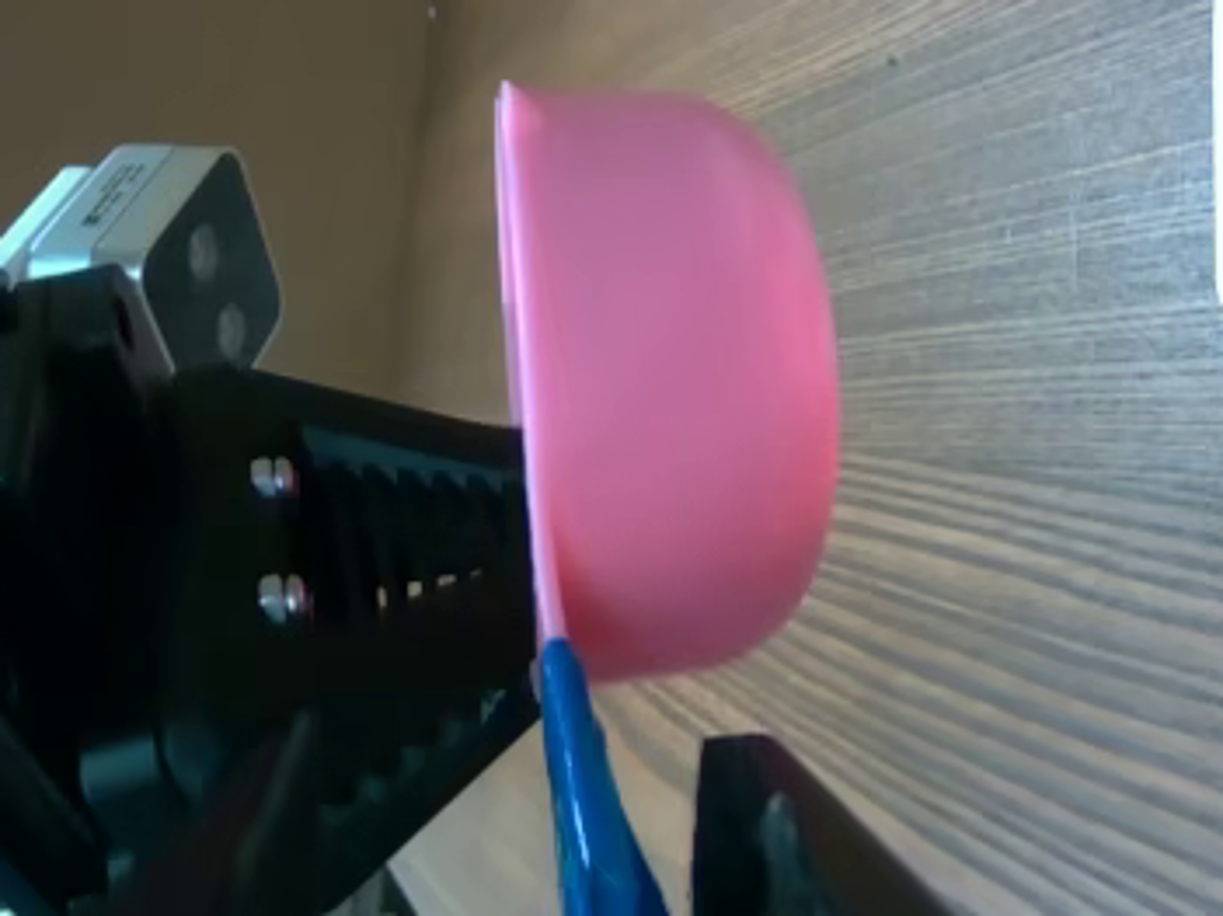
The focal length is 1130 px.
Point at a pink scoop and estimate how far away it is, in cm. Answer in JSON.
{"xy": [670, 360], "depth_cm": 10.6}
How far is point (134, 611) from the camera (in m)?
0.133
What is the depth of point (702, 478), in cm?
10.5
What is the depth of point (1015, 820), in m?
0.258
